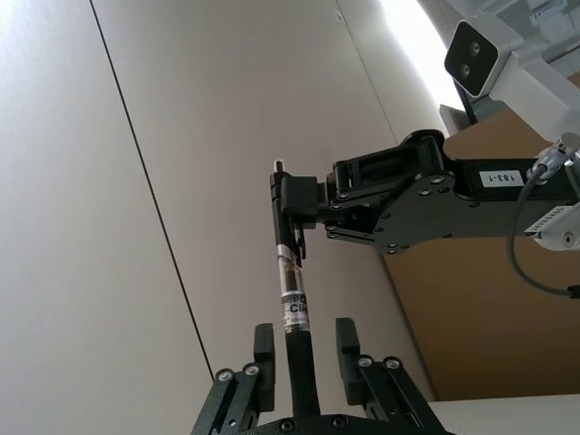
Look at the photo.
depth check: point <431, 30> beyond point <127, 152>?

Yes

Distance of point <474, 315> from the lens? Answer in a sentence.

It's about 0.90 m away.

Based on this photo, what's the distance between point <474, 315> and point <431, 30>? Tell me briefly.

~1.77 m

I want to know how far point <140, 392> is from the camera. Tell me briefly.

About 0.50 m from the camera.

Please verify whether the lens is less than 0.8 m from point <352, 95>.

No

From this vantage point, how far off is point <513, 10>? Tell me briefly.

2.98 m.

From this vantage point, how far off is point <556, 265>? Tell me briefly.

Roughly 0.78 m.

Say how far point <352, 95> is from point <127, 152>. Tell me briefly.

Somewhere around 0.82 m.

